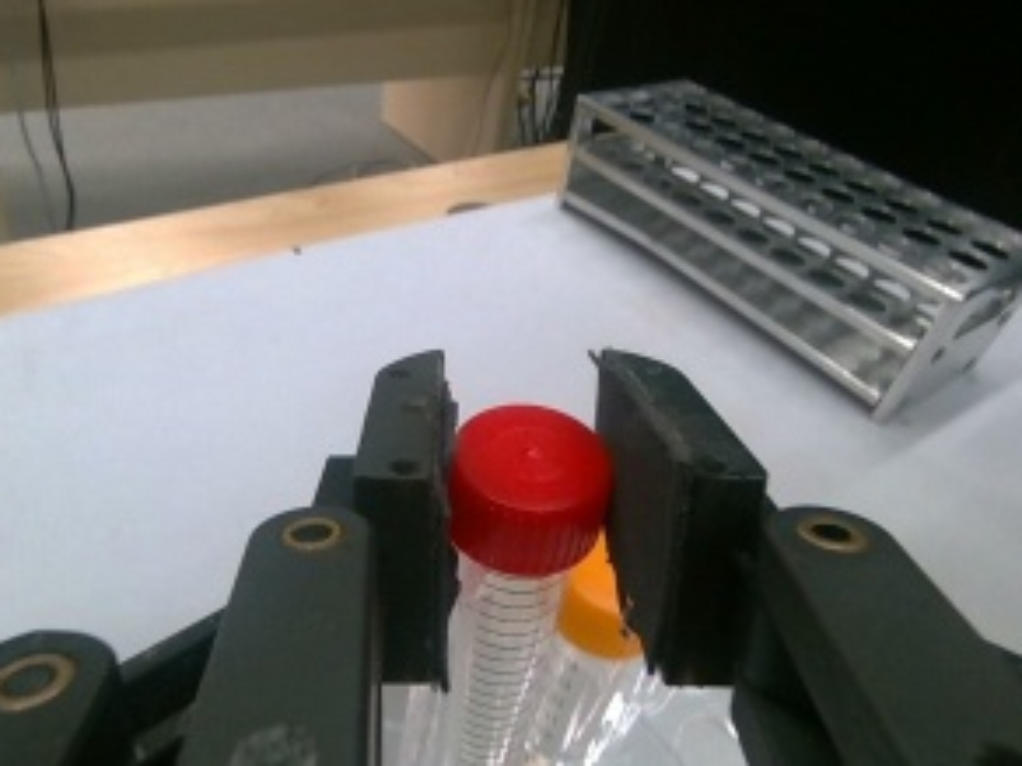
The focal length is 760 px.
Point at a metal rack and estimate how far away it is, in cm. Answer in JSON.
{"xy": [873, 274], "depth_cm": 35.4}
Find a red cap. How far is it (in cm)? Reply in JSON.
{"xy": [530, 466], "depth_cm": 10.0}
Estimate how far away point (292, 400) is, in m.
0.333
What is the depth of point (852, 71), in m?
1.097
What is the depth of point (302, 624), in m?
0.061
